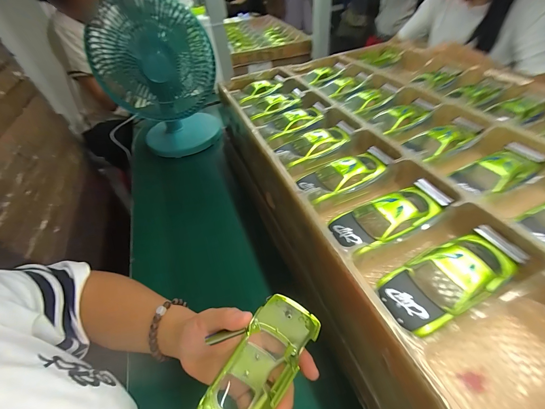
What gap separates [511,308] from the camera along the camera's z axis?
213 mm

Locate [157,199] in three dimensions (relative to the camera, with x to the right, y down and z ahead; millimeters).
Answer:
(-394, -19, 849)

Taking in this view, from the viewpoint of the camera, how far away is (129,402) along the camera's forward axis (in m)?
0.244

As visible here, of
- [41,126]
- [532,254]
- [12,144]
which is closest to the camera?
[532,254]

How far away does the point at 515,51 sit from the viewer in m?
0.713

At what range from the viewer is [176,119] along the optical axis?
62.1 centimetres

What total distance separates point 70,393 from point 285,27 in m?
1.299

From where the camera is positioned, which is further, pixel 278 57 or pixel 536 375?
pixel 278 57

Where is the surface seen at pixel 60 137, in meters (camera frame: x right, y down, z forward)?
(-0.799, -0.253, 0.935)

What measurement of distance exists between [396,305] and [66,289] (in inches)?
14.61

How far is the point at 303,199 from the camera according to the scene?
260 millimetres

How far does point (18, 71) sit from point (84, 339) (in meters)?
1.014

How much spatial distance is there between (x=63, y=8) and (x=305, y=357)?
4.819 feet

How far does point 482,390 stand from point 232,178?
0.642 meters

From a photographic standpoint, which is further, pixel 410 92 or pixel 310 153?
pixel 410 92

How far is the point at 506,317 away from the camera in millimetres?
207

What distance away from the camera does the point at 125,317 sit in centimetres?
31.5

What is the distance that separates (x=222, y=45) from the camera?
831mm

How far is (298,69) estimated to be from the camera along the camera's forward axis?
1.905ft

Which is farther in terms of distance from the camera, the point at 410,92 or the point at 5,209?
the point at 5,209

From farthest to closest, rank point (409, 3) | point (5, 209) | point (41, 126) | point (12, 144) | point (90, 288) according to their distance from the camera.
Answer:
point (409, 3)
point (41, 126)
point (12, 144)
point (5, 209)
point (90, 288)

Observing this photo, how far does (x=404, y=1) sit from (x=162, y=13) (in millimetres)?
2237

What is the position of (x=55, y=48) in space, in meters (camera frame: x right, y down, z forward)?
(-0.797, -0.571, 0.908)
